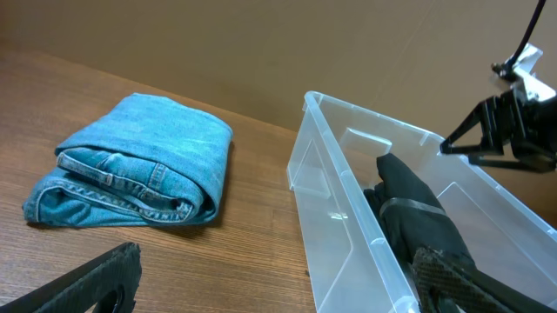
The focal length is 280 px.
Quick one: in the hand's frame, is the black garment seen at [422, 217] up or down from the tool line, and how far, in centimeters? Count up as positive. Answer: -12
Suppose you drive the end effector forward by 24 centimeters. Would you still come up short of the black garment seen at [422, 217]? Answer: no
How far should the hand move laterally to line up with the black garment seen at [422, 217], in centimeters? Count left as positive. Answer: -15
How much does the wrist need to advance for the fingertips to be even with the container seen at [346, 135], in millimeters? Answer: 376
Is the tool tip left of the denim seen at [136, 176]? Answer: no
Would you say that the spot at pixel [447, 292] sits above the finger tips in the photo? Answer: no
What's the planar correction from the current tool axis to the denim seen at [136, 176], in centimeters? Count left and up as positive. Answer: (14, -7)
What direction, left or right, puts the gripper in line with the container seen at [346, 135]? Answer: right
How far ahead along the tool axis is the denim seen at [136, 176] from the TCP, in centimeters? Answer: 17
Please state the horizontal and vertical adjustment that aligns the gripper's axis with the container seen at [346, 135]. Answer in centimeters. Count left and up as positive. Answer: (-11, -11)
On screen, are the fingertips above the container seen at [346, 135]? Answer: no
